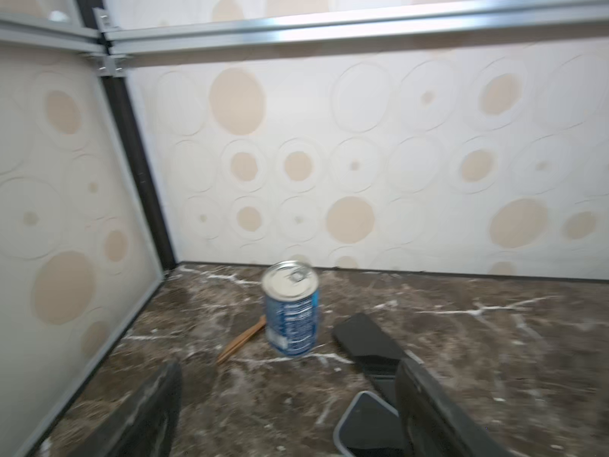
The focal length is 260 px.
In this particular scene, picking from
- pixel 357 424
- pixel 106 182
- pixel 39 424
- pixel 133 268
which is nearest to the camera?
pixel 357 424

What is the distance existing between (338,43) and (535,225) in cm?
51.0

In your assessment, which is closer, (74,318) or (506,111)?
(74,318)

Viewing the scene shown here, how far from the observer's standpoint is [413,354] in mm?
403

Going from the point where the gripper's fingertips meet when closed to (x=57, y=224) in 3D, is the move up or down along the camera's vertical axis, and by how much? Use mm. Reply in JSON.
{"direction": "up", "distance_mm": 56}

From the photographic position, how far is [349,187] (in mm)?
534

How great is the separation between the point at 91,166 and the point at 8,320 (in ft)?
0.786

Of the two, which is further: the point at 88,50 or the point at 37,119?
the point at 88,50

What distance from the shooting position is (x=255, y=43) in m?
0.392

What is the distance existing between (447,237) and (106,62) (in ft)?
2.350

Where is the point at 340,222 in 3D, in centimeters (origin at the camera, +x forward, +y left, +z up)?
(56.9, -7.5, 1.1)

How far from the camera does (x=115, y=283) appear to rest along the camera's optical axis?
1.557 feet

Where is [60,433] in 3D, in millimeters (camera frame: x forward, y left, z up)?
(298, 304, -239)

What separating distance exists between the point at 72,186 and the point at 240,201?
28.6 centimetres

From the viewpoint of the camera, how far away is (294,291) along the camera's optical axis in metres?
0.358

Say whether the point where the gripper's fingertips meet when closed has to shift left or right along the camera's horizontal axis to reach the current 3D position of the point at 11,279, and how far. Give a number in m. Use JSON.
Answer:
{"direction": "left", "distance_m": 0.371}

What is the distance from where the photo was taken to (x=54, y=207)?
14.07 inches

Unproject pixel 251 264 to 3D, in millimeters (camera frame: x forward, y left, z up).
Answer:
(621, 133, -82)

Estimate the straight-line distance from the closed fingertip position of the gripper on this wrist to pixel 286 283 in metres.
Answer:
0.281

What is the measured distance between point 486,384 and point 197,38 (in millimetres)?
643

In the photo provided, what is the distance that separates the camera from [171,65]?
1.445 feet

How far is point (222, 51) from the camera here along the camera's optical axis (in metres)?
0.429

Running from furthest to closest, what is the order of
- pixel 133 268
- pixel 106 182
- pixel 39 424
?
pixel 133 268 → pixel 106 182 → pixel 39 424

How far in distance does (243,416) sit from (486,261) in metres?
0.567

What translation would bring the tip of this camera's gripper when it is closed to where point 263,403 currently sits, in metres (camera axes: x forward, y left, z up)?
(0.243, 0.048, -0.166)

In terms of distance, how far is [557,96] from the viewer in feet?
1.454

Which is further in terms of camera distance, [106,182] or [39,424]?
[106,182]
